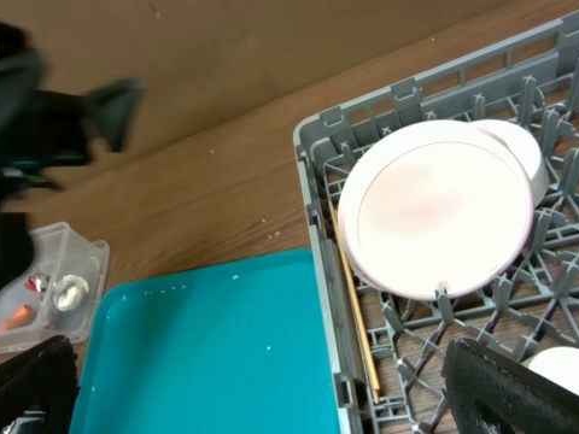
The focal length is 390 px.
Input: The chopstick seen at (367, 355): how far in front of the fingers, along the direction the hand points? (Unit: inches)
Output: 10.0 in
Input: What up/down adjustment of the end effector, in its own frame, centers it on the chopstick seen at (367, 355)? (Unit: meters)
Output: 0.245 m down
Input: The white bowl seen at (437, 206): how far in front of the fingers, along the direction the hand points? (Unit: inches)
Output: 10.4 in
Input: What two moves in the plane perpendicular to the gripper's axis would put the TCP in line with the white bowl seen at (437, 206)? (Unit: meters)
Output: 0.162 m to the right, 0.072 m down
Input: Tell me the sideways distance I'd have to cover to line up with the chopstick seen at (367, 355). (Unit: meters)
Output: 0.115 m to the right
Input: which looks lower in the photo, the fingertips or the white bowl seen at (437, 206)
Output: the fingertips
